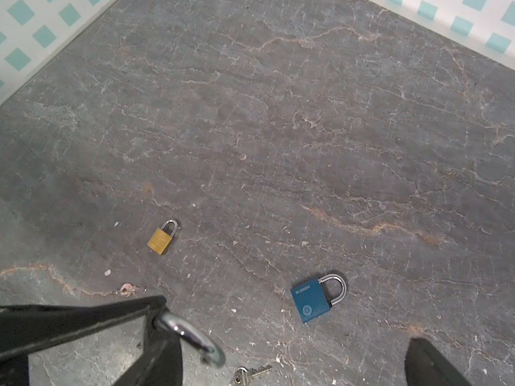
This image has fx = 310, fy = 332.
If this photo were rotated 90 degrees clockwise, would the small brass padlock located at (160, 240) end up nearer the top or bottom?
Top.
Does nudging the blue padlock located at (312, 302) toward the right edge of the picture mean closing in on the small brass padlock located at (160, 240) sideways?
No.
